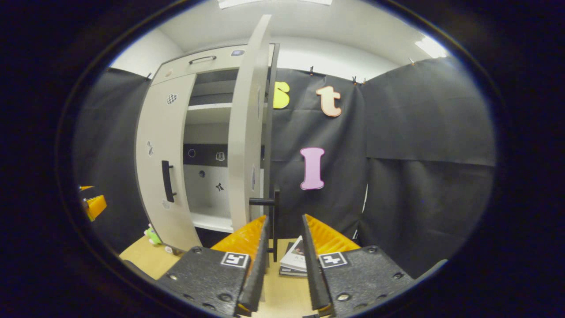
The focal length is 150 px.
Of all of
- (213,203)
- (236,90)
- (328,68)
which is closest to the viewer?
(236,90)

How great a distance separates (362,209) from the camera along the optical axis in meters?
0.987

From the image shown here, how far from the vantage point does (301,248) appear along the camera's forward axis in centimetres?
61.7

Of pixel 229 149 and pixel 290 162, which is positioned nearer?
pixel 229 149

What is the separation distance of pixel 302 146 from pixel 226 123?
52.7 centimetres

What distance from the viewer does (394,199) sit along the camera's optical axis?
2.254ft

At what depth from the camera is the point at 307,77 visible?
929mm

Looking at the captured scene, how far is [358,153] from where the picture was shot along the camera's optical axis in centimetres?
95.4

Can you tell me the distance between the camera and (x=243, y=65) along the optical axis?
0.348 feet

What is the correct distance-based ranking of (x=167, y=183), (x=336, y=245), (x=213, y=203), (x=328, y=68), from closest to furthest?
(x=336, y=245) → (x=167, y=183) → (x=213, y=203) → (x=328, y=68)

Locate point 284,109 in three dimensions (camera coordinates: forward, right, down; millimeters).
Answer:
(933, 3, -424)

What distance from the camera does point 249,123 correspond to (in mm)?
131

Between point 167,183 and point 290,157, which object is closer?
point 167,183

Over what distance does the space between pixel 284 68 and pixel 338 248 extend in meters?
1.260

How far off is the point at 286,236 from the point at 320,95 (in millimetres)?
1285

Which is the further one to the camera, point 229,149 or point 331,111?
point 331,111

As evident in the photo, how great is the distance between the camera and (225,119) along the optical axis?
1.821 feet

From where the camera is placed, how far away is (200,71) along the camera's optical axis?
321 millimetres

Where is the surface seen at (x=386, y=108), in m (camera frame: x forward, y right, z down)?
(0.718, 0.711, -0.424)

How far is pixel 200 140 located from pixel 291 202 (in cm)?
75.6

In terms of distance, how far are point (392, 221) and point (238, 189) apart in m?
1.043

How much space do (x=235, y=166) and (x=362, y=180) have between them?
1.079m

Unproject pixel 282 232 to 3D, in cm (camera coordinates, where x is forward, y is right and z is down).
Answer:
(99.8, -1.1, 63.1)
